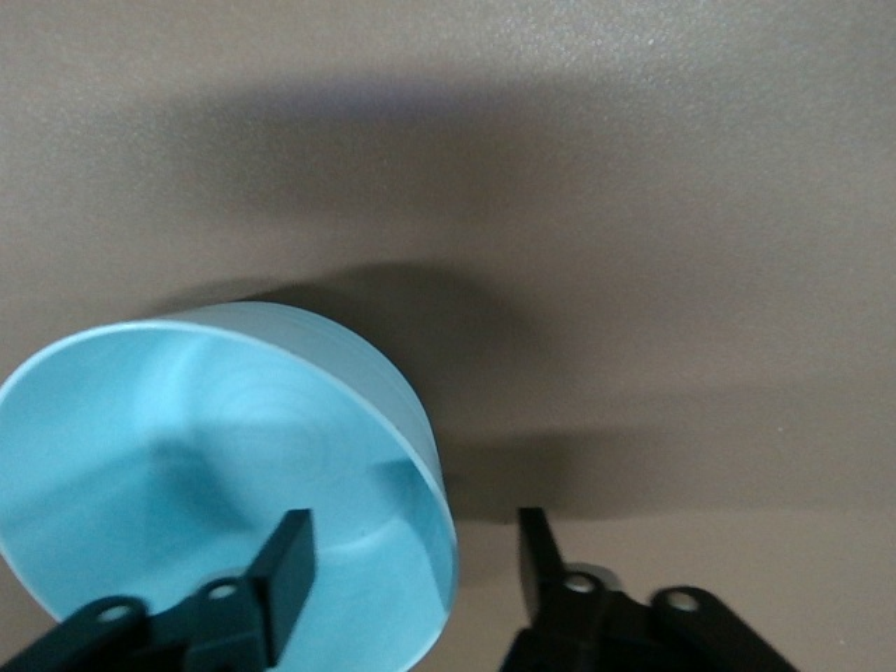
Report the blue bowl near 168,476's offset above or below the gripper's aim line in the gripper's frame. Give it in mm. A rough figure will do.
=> Up 14 millimeters.
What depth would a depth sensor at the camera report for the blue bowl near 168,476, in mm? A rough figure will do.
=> 172 millimeters.
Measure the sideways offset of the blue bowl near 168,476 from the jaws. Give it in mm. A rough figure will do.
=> Left 80 millimeters.
